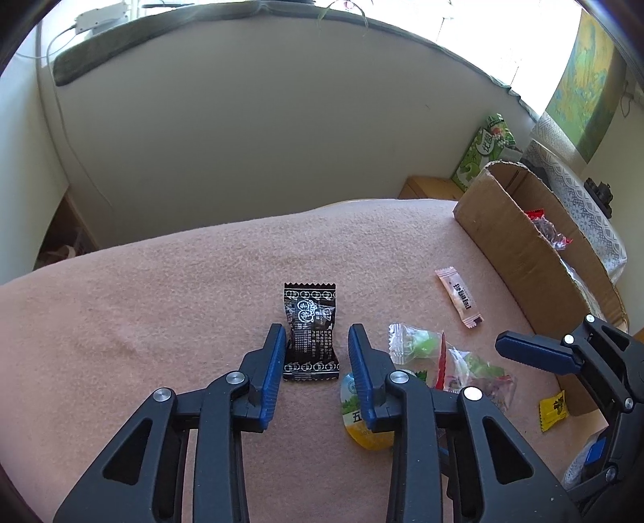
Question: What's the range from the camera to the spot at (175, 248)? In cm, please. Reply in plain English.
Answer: The z-distance from the camera to the spot at (175, 248) is 14.5 cm.

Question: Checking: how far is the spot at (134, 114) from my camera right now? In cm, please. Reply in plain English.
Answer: The distance from the camera to the spot at (134, 114) is 30.8 cm.

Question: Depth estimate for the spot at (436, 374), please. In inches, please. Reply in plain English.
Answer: Looking through the camera, the spot at (436, 374) is about 4.9 in away.

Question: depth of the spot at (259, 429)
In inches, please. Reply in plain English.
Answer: From the lens, the spot at (259, 429) is about 2.6 in away.

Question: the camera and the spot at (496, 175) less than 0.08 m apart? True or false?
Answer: false

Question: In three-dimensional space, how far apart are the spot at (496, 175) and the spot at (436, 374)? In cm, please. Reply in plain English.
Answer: Straight-line distance, the spot at (496, 175) to the spot at (436, 374): 21.1 cm.

